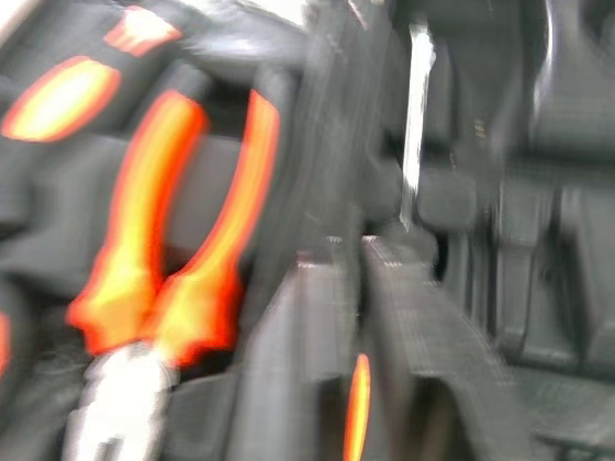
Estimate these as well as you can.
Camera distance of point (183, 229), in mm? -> 134 mm
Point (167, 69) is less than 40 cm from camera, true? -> Yes
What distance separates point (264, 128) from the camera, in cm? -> 13.9 cm
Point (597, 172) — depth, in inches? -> 5.5 in
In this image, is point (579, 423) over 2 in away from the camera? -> Yes
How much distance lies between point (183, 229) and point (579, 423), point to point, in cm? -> 12.3 cm
